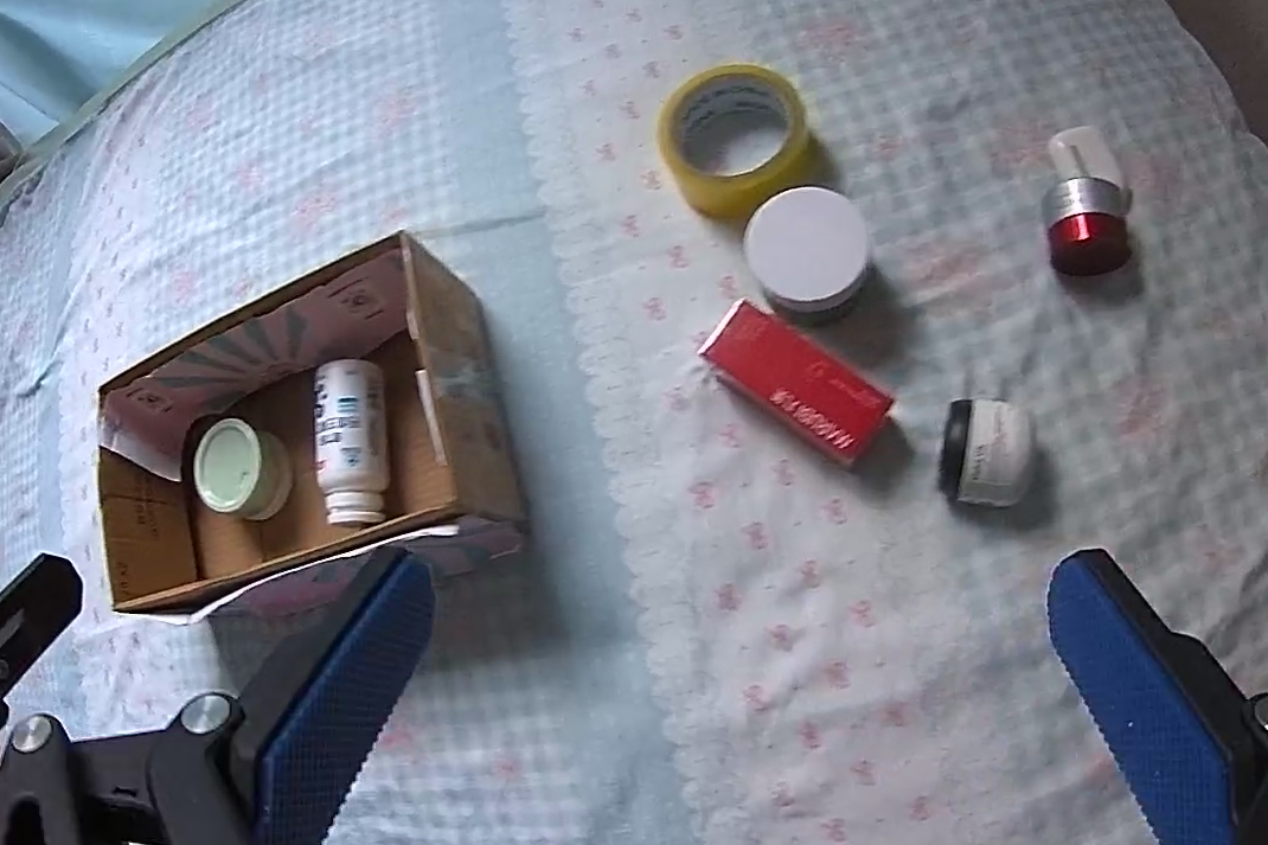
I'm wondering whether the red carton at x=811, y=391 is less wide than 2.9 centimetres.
No.
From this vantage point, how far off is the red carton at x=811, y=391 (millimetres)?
Looks like 388 millimetres.
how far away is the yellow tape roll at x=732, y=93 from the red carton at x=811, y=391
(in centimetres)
Roughly 21.5 centimetres in a straight line.
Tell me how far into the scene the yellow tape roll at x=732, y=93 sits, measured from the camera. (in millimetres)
Depth: 468 millimetres.
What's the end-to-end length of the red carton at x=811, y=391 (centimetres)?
10.5 centimetres, roughly.
